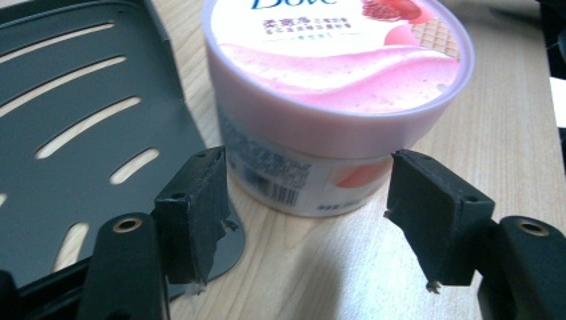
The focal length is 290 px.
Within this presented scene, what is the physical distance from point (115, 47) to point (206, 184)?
0.537ft

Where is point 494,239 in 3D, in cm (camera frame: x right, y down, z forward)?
(4.8, 1.8, 6.5)

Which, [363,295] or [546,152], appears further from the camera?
[546,152]

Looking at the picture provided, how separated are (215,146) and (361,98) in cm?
9.1

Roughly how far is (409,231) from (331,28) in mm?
73

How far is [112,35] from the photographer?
0.197 m

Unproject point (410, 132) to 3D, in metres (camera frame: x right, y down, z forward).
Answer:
(0.041, -0.009, 0.092)

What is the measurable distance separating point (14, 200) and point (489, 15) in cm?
38.0

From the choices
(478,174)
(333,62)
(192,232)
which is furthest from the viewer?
(478,174)

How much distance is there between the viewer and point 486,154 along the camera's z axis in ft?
0.559

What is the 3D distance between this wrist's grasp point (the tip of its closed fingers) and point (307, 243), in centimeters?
3.3

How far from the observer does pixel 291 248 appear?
12.7cm

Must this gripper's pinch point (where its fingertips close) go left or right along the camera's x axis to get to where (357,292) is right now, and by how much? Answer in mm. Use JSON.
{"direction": "right", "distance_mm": 21}

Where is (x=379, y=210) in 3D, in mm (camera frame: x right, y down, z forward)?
(47, 24, 142)

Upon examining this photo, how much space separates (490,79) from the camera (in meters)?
0.214

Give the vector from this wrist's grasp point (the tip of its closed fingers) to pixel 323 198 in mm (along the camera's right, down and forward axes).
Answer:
(7, 8, 5)

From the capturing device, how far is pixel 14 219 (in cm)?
12.2

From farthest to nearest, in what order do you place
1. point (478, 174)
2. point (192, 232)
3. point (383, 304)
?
1. point (478, 174)
2. point (383, 304)
3. point (192, 232)

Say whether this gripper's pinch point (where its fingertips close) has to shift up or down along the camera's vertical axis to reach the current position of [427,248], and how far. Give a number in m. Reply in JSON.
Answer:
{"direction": "down", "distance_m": 0.017}

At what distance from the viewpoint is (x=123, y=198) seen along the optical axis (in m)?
0.131

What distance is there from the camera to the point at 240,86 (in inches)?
3.46

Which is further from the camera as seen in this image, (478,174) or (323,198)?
(478,174)

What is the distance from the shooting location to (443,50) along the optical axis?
0.103 metres

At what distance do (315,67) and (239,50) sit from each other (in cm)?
2.5

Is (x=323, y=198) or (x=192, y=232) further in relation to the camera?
(x=323, y=198)

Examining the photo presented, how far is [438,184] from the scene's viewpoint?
0.074 metres

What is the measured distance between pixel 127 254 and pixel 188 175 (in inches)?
1.12
